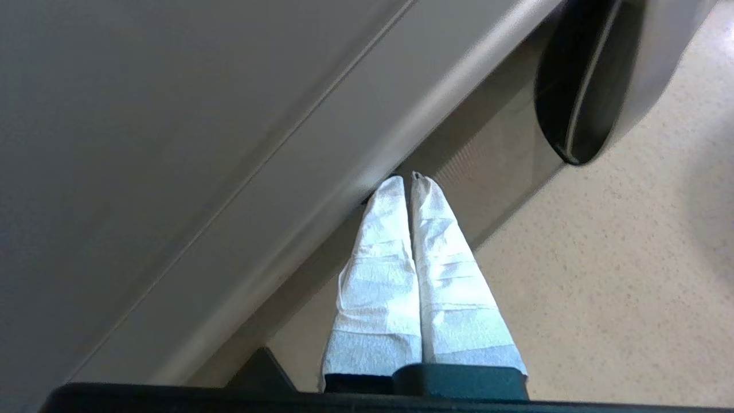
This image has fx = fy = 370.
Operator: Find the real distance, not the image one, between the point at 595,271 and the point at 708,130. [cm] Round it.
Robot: 14 centimetres
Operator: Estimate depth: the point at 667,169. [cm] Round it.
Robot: 29 centimetres
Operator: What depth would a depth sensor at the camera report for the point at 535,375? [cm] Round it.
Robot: 32 centimetres
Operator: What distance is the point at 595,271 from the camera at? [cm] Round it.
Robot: 31 centimetres
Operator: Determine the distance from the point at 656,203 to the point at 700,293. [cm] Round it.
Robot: 7 centimetres
